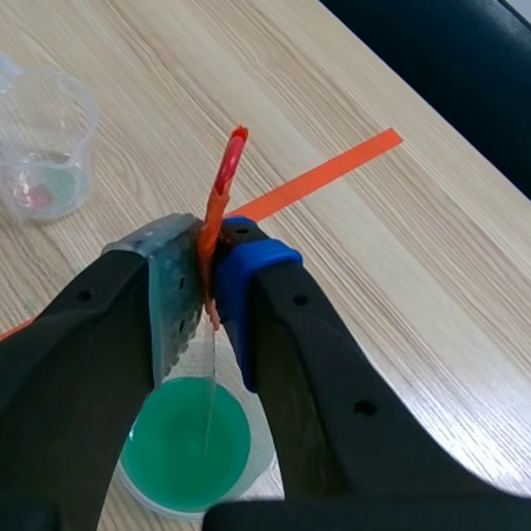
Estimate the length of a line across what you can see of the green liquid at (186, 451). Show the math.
Physical size ≈ 7.8 cm
Edges: (160, 504), (218, 387)
Size in pixels = √((218 − 160)² + (504 − 387)²) = 131 px
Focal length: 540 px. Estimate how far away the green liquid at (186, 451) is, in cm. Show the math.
Distance from the camera = focal length × physical size ÷ size in pixels = 540 × 7.8 ÷ 131 = 32.2 cm
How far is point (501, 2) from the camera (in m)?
0.57
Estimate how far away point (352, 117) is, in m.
0.54
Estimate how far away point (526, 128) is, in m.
0.54
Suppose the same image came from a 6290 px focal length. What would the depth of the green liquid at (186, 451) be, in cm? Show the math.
Distance from the camera = focal length × physical size ÷ size in pixels = 6290 × 7.8 ÷ 131 = 374.5 cm
